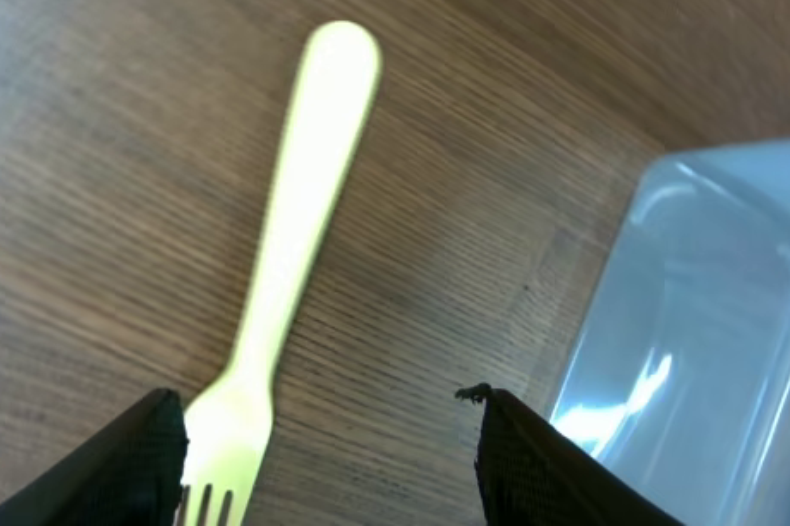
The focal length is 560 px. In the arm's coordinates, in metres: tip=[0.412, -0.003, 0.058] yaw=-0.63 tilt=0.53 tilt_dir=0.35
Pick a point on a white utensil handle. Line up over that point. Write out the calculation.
White utensil handle: at (340, 61)
Spot straight below the gripper: (258, 329)
Error right in the picture ≈ 0.023 m
Error up in the picture ≈ 0.077 m
Picture right, in the arm's axes = (cos(yaw), sin(yaw)) = (cos(-0.63), sin(-0.63)) = (0.808, -0.589)
Picture up, in the arm's axes = (-sin(yaw), cos(yaw)) = (0.589, 0.808)
Move = error right × picture right + error up × picture up = 0.023 × (0.808, -0.589) + 0.077 × (0.589, 0.808) = (0.064, 0.049) m
New position = tip + move = (0.412, -0.003) + (0.064, 0.049) = (0.476, 0.046) m
Length of the move = √(0.064² + 0.049²) = 0.081 m
Lined up before the move (within 0.02 m)? 0.081 ≥ 0.02, so no
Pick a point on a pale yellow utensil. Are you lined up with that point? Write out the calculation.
Pale yellow utensil: at (229, 413)
Spot straight below the gripper: (258, 329)
Error right in the picture ≈ -0.008 m
Error up in the picture ≈ -0.024 m
Picture right, in the arm's axes = (cos(yaw), sin(yaw)) = (cos(-0.63), sin(-0.63)) = (0.808, -0.589)
Picture up, in the arm's axes = (-sin(yaw), cos(yaw)) = (0.589, 0.808)
Move = error right × picture right + error up × picture up = -0.008 × (0.808, -0.589) + (-0.024) × (0.589, 0.808) = (-0.021, -0.015) m
New position = tip + move = (0.412, -0.003) + (-0.021, -0.015) = (0.391, -0.018) m
Length of the move = √((-0.021)² + (-0.015)²) = 0.026 m
Lined up (within 0.02 m)? 0.026 ≥ 0.02, so no
